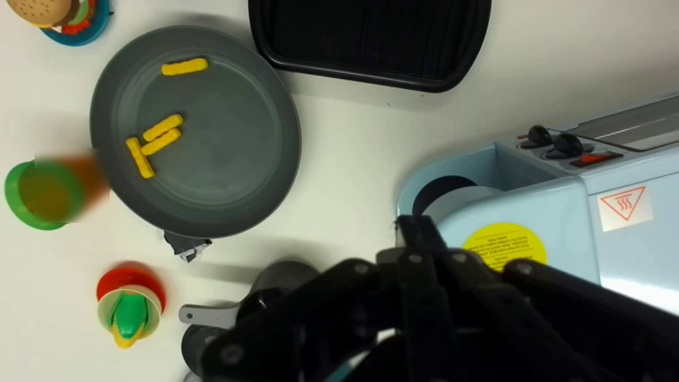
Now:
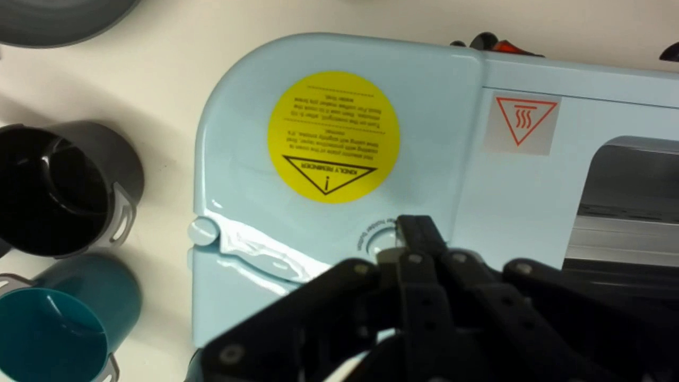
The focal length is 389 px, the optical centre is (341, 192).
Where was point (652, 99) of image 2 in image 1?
out of view
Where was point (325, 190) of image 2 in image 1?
hidden
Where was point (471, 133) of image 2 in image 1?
[591, 226]
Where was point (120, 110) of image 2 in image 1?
[296, 246]
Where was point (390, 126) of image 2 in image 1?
[535, 242]
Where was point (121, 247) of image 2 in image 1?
hidden
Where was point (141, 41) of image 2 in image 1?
[296, 196]
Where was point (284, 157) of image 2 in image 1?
hidden
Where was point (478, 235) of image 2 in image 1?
[621, 284]
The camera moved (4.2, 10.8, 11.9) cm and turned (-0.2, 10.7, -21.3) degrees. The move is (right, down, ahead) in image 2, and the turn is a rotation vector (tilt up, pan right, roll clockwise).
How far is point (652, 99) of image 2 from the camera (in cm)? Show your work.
Same point in image 1: out of view, so can't triangulate
Depth: about 19.7 cm
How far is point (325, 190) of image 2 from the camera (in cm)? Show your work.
Same point in image 1: hidden, so can't triangulate
Depth: about 19.8 cm
